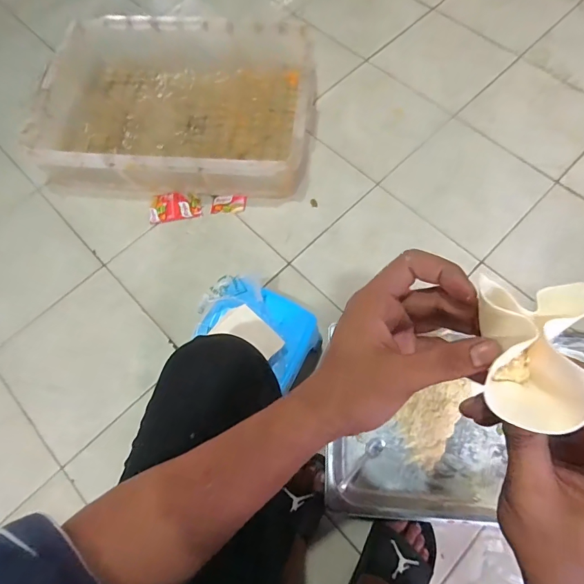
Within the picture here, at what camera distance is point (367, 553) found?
662 millimetres

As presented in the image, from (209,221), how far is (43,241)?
15.92 inches

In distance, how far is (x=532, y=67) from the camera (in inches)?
42.58

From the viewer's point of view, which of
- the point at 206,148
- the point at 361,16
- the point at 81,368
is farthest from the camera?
the point at 361,16

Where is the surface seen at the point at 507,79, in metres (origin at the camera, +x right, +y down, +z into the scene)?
(0.584, -0.577, 1.058)

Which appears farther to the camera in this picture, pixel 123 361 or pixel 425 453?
pixel 123 361

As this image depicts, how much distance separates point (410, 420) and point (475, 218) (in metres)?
0.502

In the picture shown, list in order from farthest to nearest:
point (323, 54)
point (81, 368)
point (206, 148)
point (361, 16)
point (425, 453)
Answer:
point (361, 16)
point (323, 54)
point (206, 148)
point (81, 368)
point (425, 453)

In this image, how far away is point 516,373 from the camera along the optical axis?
217 millimetres

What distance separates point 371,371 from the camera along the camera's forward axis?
23.6 cm

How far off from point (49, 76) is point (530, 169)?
48.64 inches

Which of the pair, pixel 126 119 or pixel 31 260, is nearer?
pixel 31 260

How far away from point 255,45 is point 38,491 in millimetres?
1160

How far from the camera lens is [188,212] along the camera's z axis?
947 millimetres

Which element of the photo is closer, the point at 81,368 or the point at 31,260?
the point at 81,368

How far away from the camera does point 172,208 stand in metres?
0.958

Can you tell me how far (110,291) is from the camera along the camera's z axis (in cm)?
87.7

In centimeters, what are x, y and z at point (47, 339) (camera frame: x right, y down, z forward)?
(-52.5, 10.1, 83.5)

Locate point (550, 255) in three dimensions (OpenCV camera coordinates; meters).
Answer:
(0.586, -0.084, 0.883)

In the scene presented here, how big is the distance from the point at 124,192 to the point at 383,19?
0.973 meters

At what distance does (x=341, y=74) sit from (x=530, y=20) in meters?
0.610

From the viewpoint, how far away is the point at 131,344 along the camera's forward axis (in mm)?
834

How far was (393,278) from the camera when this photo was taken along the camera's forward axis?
24.7 cm
